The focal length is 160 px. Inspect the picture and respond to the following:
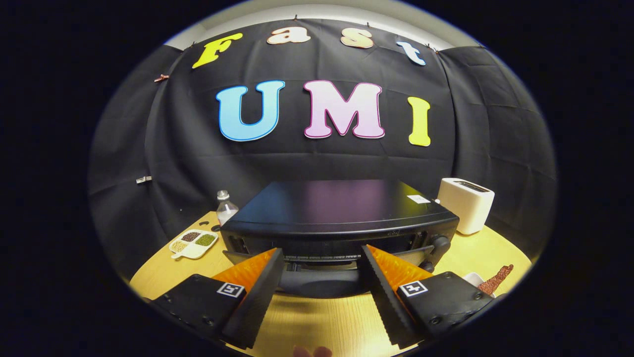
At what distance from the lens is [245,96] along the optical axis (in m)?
0.546

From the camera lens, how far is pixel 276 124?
0.605 meters

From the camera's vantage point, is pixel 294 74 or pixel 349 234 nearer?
pixel 349 234

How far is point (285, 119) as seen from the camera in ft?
1.981

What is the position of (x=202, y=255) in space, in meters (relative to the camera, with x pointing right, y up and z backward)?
(-0.314, -0.214, -0.302)

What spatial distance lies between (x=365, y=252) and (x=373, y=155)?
62.2cm

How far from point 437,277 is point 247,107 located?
77.3cm

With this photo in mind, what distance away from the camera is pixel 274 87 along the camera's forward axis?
55.3 centimetres

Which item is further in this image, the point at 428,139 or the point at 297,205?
the point at 428,139

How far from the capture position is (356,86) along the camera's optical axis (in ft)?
1.932

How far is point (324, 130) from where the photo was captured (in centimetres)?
63.5

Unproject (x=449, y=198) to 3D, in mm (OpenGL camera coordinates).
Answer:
(453, -53, -440)

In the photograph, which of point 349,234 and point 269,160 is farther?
point 269,160

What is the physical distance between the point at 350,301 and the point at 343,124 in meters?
0.676

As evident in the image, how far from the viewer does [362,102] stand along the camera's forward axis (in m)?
0.614

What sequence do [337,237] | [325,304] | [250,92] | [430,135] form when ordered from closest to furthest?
[337,237] → [325,304] → [250,92] → [430,135]

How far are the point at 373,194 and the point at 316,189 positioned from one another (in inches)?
3.97

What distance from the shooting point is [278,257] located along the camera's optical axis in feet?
0.410

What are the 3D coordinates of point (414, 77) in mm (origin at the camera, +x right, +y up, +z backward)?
(515, 688, -585)

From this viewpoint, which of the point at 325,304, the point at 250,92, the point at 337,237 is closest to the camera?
the point at 337,237

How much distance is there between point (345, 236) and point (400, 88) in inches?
33.57

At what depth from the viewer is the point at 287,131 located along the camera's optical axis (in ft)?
2.029

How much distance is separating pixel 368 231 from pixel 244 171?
62.2cm
